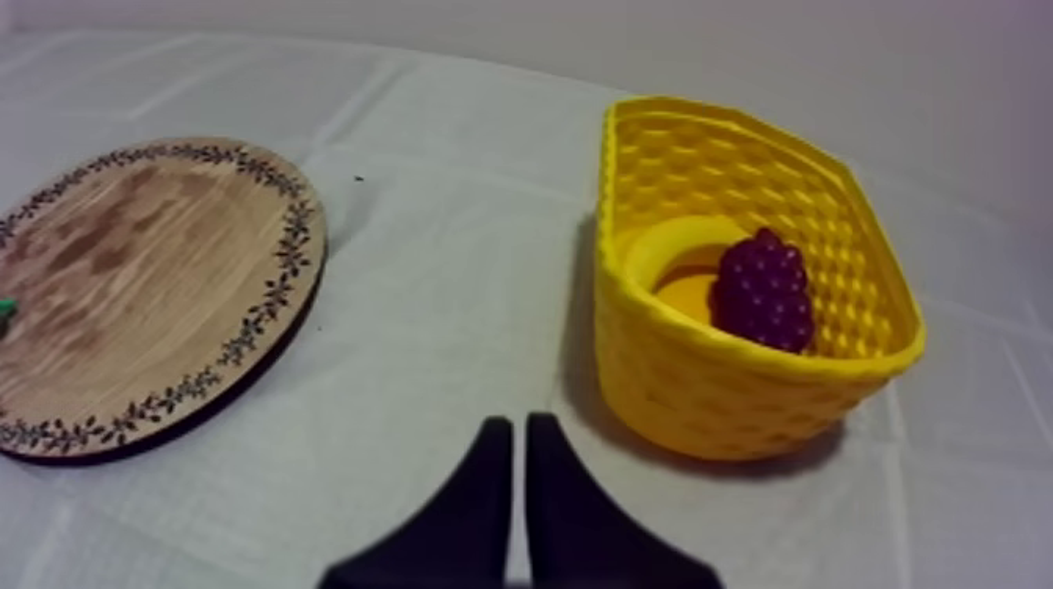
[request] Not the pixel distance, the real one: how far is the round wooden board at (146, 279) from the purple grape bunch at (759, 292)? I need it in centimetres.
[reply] 39.4
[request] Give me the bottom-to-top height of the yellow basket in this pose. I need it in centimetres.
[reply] 10.2
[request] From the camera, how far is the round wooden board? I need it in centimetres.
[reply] 33.9
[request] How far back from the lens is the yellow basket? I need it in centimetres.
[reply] 26.8
